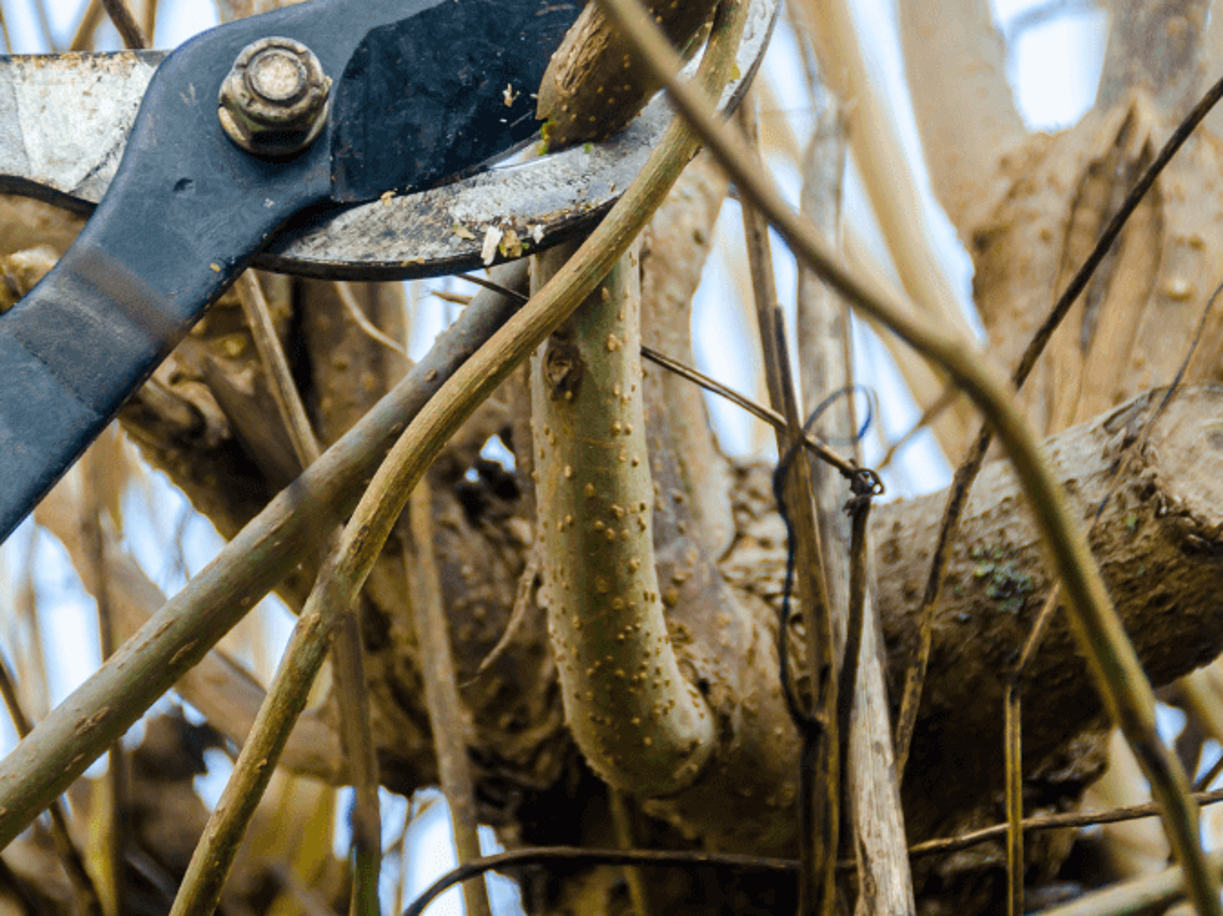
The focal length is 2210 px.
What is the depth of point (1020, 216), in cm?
59.1
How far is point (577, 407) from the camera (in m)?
0.380
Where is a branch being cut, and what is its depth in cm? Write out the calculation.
Position in the image: (610, 550)
Opposite edges: (547, 256), (639, 795)
Size in pixels = sqrt((639 - 547)^2 + (795 - 256)^2) = 547 px
Actual size ≈ 9.8 cm
Depth = focal length * actual size / size in pixels = 2210 * 9.8 / 547 = 39.6 cm
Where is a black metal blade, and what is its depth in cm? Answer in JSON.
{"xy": [220, 218], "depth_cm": 38.2}
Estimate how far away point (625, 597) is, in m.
0.400
